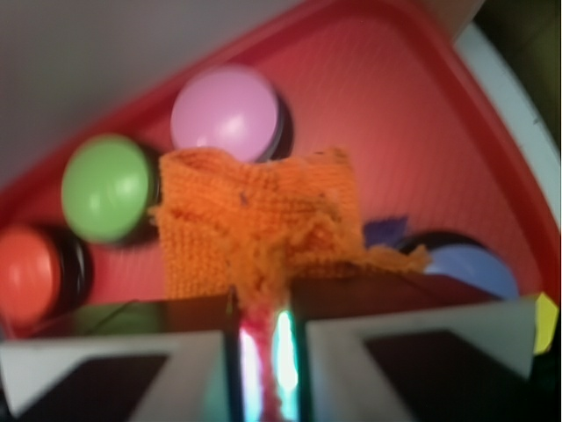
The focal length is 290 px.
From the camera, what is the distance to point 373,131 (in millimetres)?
198

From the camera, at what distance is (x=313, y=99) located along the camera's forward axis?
204 millimetres

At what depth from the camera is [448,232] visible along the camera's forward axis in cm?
17.6

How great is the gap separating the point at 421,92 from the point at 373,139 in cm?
4.8

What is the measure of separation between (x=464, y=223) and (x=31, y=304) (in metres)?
0.308

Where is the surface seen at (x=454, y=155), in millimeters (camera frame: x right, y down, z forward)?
(128, -41, 191)

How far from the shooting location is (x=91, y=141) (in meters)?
0.219

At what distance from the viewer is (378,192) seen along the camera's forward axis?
0.195m

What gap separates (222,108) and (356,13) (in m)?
0.126

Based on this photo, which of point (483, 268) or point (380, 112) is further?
point (380, 112)

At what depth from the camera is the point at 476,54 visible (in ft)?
0.644

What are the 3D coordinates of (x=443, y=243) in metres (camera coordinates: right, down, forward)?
(0.104, 0.016, 0.166)

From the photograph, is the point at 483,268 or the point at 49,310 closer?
the point at 483,268

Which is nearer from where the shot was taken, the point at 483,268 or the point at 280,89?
the point at 483,268

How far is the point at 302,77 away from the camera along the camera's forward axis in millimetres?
206

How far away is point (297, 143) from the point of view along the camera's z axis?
203 millimetres

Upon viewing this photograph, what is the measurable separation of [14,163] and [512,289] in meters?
0.375

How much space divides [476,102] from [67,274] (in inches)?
12.07

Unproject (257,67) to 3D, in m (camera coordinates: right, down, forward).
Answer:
(-0.007, -0.109, 0.210)

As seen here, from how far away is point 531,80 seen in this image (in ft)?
0.617

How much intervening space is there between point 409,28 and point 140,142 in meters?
0.208
